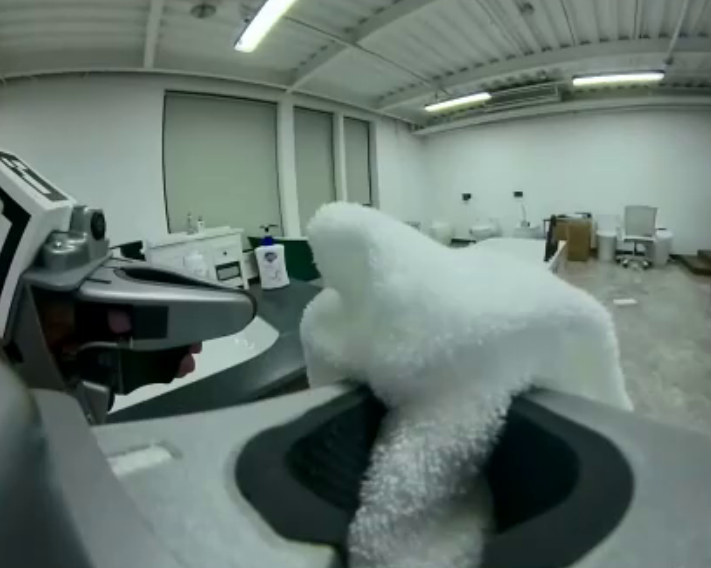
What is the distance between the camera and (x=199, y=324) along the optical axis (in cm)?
16.0

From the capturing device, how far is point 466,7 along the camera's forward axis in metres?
1.556

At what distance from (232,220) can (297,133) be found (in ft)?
5.451

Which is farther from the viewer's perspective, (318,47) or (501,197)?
(501,197)

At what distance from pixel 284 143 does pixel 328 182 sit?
999 mm

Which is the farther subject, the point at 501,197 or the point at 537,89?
the point at 501,197

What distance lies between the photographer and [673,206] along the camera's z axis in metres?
2.022

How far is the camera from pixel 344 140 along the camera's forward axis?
4.400 metres

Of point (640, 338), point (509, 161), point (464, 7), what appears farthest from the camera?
point (509, 161)

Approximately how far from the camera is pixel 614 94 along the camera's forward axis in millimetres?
2080

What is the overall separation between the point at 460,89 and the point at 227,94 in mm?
3583

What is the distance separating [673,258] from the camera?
225.3 centimetres

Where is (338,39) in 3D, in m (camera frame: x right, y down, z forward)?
(-0.327, -2.410, 2.061)

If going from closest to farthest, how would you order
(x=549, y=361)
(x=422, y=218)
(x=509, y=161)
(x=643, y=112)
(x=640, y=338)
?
(x=549, y=361) < (x=640, y=338) < (x=643, y=112) < (x=509, y=161) < (x=422, y=218)

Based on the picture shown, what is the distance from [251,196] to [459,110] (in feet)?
13.373

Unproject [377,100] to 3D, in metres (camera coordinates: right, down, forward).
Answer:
(0.236, -3.300, 4.129)

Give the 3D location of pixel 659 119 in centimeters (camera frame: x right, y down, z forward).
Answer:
(438.0, -241.1, 175.3)

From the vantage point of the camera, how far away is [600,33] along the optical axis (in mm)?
1248

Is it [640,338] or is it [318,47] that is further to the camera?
[318,47]

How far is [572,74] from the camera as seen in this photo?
2192 millimetres

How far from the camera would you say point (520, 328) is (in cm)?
6.5

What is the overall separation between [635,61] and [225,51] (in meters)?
5.141

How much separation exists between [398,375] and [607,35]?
3895 mm
